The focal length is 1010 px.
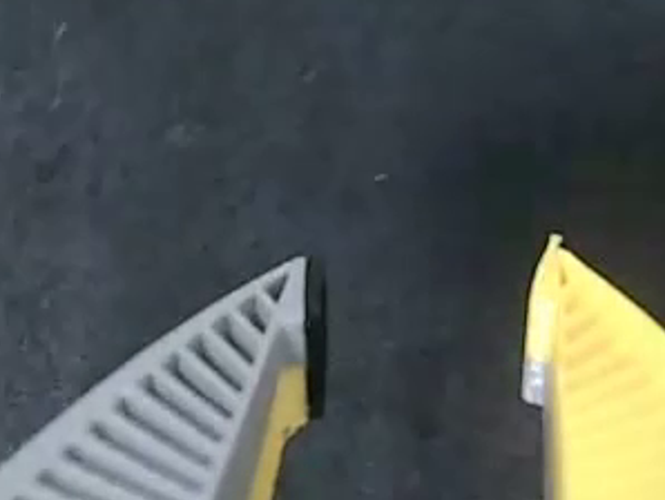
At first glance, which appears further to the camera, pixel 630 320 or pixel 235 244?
pixel 235 244

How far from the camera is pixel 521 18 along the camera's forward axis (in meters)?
0.146

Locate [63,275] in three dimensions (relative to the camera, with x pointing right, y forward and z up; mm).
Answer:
(-42, 160, -4)

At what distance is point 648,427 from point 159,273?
84mm

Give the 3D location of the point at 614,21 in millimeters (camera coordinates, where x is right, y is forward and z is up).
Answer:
(41, 144, 33)

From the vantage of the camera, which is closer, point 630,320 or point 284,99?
point 630,320

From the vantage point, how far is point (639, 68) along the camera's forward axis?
145 mm

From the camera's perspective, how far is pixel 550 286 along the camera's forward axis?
121 millimetres

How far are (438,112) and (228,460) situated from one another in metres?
0.070

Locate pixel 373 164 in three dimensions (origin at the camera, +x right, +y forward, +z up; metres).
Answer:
(0.006, 0.152, 0.013)

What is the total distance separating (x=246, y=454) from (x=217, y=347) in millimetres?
14

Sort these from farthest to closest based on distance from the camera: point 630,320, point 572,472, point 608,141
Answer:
point 608,141 > point 630,320 > point 572,472

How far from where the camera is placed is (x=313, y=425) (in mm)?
161

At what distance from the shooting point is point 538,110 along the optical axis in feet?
0.485

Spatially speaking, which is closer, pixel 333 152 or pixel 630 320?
pixel 630 320

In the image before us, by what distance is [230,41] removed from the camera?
0.150 metres

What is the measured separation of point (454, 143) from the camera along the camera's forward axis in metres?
0.150

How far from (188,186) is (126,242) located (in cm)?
1.3

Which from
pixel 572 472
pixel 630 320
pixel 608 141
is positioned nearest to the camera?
pixel 572 472

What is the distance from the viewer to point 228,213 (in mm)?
155

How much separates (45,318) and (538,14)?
0.089 m

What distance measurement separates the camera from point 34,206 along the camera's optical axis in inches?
6.24

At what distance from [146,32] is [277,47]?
2.0cm
